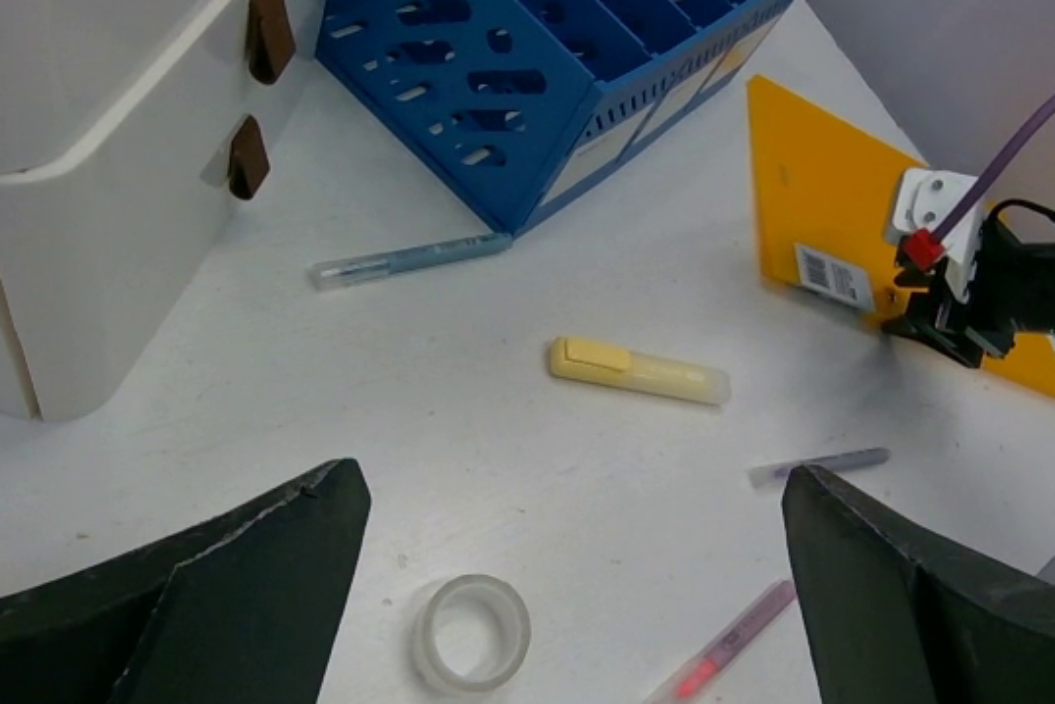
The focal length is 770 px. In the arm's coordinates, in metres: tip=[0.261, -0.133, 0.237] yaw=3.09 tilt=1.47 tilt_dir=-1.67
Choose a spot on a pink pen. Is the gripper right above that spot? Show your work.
Pink pen: at (720, 650)
Where the gripper would land: (347, 694)
Gap right in the picture ~ 0.183 m
Gap up in the picture ~ 0.040 m
Picture right, in the arm's axes = (cos(yaw), sin(yaw)) = (cos(3.09), sin(3.09)) = (-0.999, 0.052)
Picture up, in the arm's axes = (-sin(yaw), cos(yaw)) = (-0.052, -0.999)
Move = gap right * picture right + gap up * picture up = 0.183 * (-0.999, 0.052) + 0.040 * (-0.052, -0.999) = (-0.185, -0.030) m
New position = tip + move = (0.261, -0.133) + (-0.185, -0.030) = (0.076, -0.163) m
Length of the move = sqrt((-0.185)**2 + (-0.030)**2) = 0.187 m
Lined up (within 0.02 m)? 0.187 >= 0.02, so no
